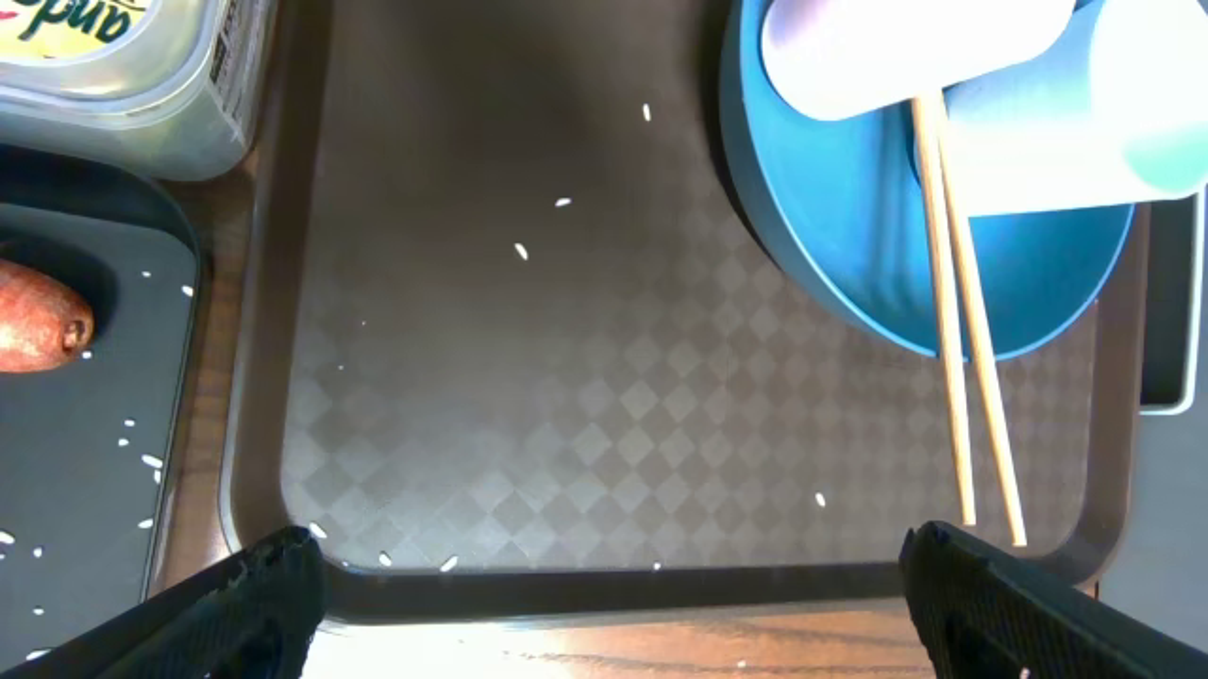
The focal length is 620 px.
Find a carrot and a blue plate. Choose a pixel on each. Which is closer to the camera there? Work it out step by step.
Carrot: pixel (38, 315), depth: about 15.2 cm
Blue plate: pixel (888, 264), depth: about 27.3 cm
Compare the depths: 15.2 < 27.3
Answer: carrot
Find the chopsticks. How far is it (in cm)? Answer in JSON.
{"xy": [954, 340], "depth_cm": 21.7}
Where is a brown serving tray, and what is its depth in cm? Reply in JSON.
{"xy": [565, 340], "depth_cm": 22.5}
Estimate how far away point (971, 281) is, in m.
0.229
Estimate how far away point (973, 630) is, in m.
0.079
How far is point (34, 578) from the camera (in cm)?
17.2
